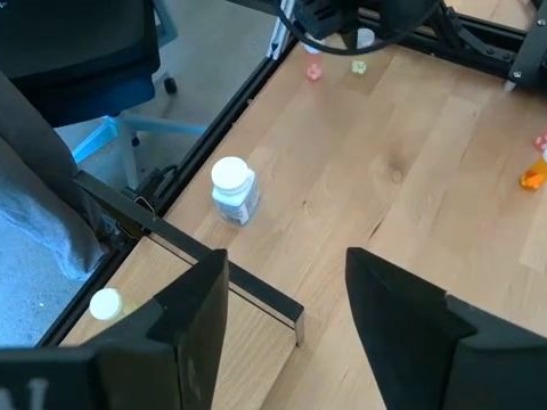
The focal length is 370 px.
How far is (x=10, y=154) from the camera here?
74.3cm

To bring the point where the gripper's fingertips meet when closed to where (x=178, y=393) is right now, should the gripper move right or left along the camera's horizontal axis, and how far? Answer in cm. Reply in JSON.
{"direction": "left", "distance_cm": 2.1}

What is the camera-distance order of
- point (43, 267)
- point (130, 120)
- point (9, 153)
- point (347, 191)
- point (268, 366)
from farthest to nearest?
point (130, 120) → point (43, 267) → point (9, 153) → point (347, 191) → point (268, 366)

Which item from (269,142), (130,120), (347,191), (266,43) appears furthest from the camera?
(266,43)

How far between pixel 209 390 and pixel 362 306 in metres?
0.044

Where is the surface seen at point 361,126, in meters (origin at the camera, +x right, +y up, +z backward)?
(0.117, 0.104, -0.493)

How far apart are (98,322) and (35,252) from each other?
1.062 meters

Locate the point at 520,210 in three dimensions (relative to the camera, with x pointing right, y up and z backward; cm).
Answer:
(27.9, -0.6, -42.5)

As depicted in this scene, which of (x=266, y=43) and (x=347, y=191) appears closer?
(x=347, y=191)

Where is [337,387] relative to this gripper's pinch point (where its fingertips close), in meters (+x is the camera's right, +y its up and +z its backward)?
(0.057, -0.159, -0.249)

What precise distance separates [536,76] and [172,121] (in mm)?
1215

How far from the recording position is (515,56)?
1.615 feet

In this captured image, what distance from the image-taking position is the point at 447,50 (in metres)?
0.519

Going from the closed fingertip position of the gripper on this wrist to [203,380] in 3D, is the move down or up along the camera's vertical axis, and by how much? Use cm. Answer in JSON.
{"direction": "down", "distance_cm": 1.8}

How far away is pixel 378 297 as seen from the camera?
8.8 cm

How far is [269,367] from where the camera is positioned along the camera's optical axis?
0.332 m

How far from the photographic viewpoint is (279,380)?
14.34 inches

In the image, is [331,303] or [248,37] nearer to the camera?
[331,303]

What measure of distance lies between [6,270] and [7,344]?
248mm

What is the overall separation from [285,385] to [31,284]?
113.8 centimetres

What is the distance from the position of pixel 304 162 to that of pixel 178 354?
429 millimetres

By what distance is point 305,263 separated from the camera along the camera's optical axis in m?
0.418

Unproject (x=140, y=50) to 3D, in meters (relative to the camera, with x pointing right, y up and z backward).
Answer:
(-0.333, 0.387, -0.900)

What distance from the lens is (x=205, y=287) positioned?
77mm

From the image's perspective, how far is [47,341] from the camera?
38.1cm

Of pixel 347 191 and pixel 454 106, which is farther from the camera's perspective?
pixel 454 106

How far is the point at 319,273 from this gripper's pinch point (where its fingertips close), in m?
0.310
